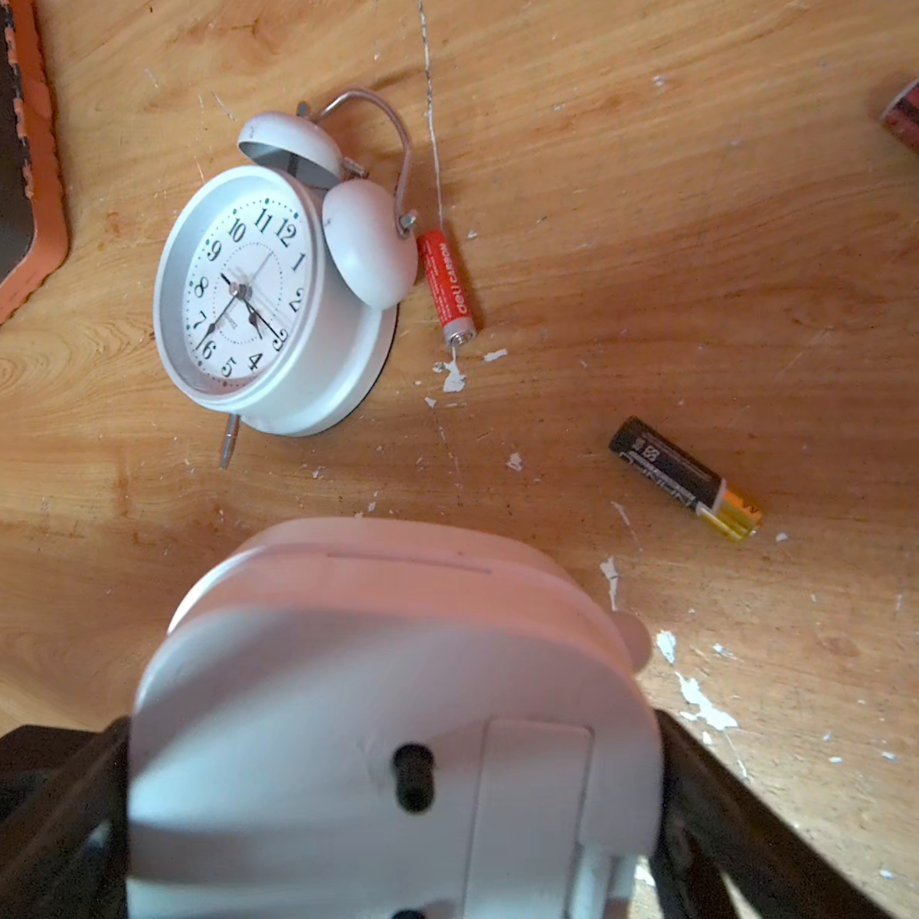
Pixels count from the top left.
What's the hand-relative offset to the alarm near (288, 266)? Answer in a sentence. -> Head 1.9 in to the left, 2.1 in up and 6.8 in forward.
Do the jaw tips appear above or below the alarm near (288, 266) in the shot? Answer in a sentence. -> The jaw tips appear below the alarm near (288, 266) in the shot.
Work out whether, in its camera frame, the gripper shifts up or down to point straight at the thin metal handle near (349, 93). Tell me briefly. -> Should be up.
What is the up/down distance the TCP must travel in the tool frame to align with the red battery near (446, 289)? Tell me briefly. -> Looks like 1.8 in up.
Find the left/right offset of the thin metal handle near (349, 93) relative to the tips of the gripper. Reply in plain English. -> For the thin metal handle near (349, 93): 1.0 in to the left.
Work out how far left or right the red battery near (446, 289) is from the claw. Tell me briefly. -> 0.8 in to the right, more or less.
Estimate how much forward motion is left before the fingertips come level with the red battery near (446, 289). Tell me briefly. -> 6.4 in.
